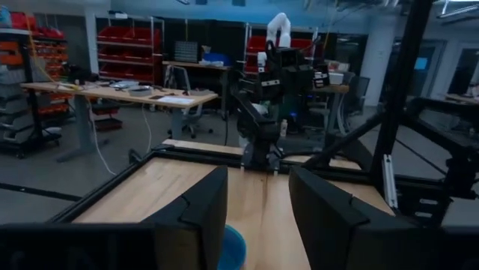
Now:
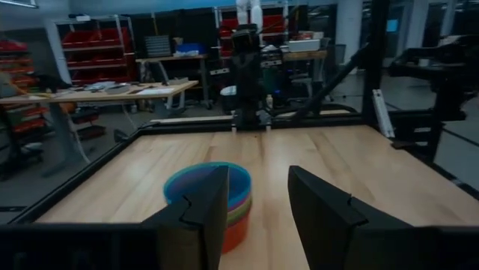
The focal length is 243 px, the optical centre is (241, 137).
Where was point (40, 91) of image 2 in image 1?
[69, 82]
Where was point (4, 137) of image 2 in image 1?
[29, 117]
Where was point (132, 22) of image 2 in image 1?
[165, 26]
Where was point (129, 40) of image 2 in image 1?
[160, 41]
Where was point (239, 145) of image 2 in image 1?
[245, 187]
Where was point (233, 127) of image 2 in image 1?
[242, 167]
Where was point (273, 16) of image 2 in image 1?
[302, 41]
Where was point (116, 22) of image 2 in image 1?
[151, 24]
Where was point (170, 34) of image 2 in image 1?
[199, 42]
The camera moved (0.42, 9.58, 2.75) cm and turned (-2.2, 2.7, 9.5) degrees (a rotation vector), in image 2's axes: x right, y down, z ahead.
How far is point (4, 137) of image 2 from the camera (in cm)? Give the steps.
In image 1: (29, 117)
Lens distortion: small
With the camera's turn undone = (29, 117) rotated by (2.2, -2.7, -9.5) degrees = (7, 144)
Disparity in y = 144 - 137 = 7 px, too small to triangulate
Estimated depth: about 264.4 cm
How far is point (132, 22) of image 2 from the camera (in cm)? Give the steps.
In image 1: (165, 26)
Lens distortion: small
With the camera's turn undone = (165, 26) rotated by (2.2, -2.7, -9.5) degrees = (132, 28)
Disparity in y = 28 - 22 = 6 px, too small to triangulate
Estimated depth: about 450.6 cm
